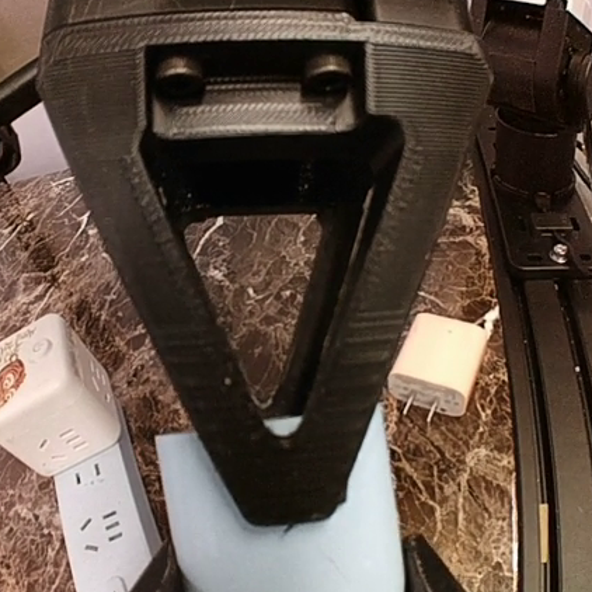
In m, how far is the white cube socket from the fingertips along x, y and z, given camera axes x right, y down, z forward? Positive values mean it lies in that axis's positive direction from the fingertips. [-0.114, -0.014, 0.103]
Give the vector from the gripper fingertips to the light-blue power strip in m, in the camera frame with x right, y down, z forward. [-0.091, 0.053, 0.111]
